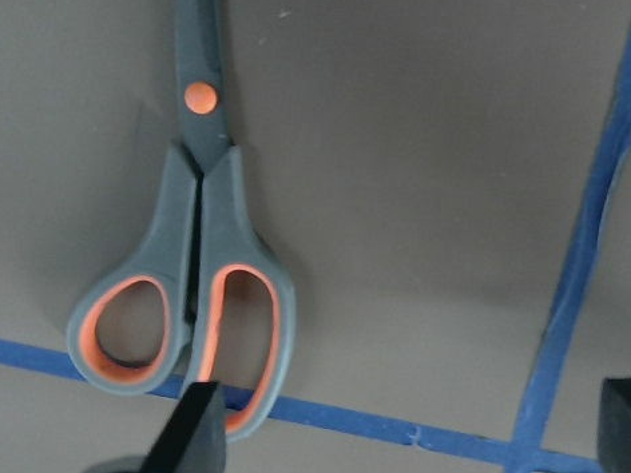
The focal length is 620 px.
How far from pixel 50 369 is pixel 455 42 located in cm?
17.5

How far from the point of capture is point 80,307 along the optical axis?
0.680ft

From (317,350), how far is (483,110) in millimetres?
94

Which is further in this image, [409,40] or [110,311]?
[110,311]

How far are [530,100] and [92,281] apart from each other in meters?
0.155

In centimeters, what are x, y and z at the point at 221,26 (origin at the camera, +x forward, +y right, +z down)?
(19.4, -2.9, -6.5)

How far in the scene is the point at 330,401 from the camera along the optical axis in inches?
8.23

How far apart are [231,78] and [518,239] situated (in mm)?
104

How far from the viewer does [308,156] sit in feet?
0.647

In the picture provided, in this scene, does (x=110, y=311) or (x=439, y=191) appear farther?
(x=110, y=311)

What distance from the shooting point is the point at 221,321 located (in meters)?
0.210

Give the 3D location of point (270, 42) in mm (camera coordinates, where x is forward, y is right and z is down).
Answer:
(192, -14, -60)

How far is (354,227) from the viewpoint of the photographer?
0.653 ft

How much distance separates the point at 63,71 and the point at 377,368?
14.0 centimetres

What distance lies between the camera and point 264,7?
0.191 metres

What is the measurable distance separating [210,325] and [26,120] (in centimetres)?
9.0

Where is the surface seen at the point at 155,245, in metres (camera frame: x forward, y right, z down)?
(0.201, -0.051, 0.003)

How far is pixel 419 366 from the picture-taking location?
20.3 centimetres

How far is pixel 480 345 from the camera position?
0.654 feet

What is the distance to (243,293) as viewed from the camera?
0.208m

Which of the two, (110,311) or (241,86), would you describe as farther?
(110,311)
